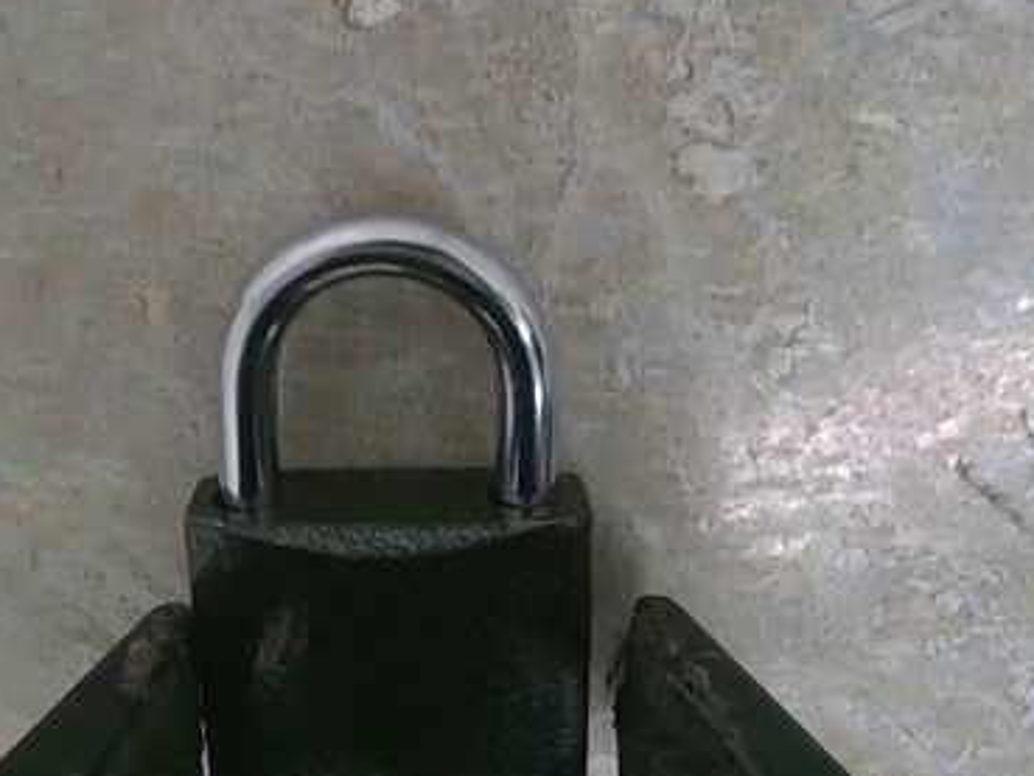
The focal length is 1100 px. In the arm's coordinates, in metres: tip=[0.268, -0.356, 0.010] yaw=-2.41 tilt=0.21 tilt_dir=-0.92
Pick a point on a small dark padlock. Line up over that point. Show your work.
Small dark padlock: at (388, 617)
Spot straight below the gripper: (410, 663)
Error right in the picture ≈ -0.001 m
Error up in the picture ≈ 0.011 m
Picture right, in the arm's axes = (cos(yaw), sin(yaw)) = (cos(-2.41), sin(-2.41)) = (-0.744, -0.668)
Picture up, in the arm's axes = (-sin(yaw), cos(yaw)) = (0.668, -0.744)
Move = error right × picture right + error up × picture up = -0.001 × (-0.744, -0.668) + 0.011 × (0.668, -0.744) = (0.008, -0.008) m
Target = tip + move = (0.268, -0.356) + (0.008, -0.008) = (0.276, -0.364) m
Length of the move = √(0.008² + (-0.008)²) = 0.011 m
Lined up before the move (within 0.02 m)? 0.011 < 0.02, so yes
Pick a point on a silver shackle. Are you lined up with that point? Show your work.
Silver shackle: at (407, 250)
Spot straight below the gripper: (410, 663)
Error right in the picture ≈ 0.000 m
Error up in the picture ≈ 0.038 m
Picture right, in the arm's axes = (cos(yaw), sin(yaw)) = (cos(-2.41), sin(-2.41)) = (-0.744, -0.668)
Picture up, in the arm's axes = (-sin(yaw), cos(yaw)) = (0.668, -0.744)
Move = error right × picture right + error up × picture up = 0.000 × (-0.744, -0.668) + 0.038 × (0.668, -0.744) = (0.025, -0.028) m
Target = tip + move = (0.268, -0.356) + (0.025, -0.028) = (0.293, -0.384) m
Length of the move = √(0.025² + (-0.028)²) = 0.038 m
Lined up (within 0.02 m)? 0.038 ≥ 0.02, so no
